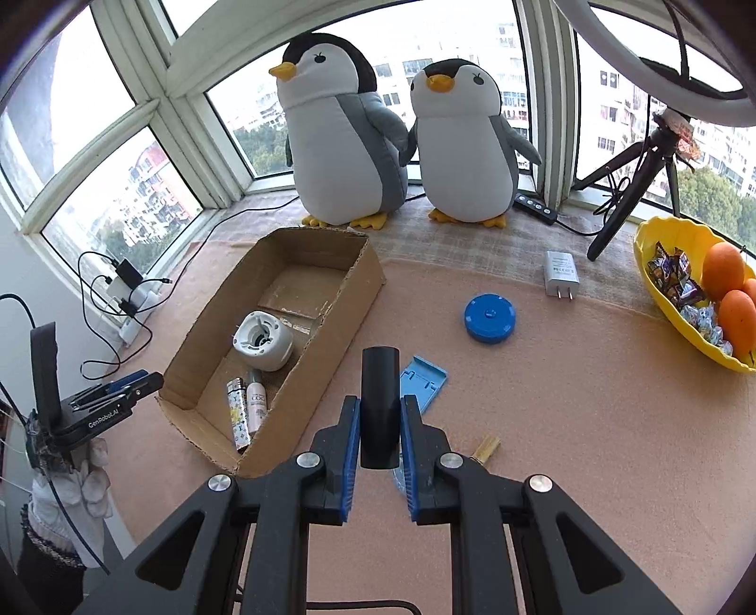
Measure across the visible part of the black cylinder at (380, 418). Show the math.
Physical span ~ 5.3 cm
Edge pixels: (380, 346), (380, 470)
Apparent span = 470 - 346 = 124 px
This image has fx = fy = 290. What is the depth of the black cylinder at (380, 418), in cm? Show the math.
Depth = focal length * physical span / apparent span = 290 * 5.3 / 124 = 12.4 cm
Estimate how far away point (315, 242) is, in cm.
33.8
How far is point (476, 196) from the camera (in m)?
0.307
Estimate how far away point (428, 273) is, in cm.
32.1
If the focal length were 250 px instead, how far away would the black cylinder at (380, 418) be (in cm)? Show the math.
Depth = focal length * physical span / apparent span = 250 * 5.3 / 124 = 10.7 cm
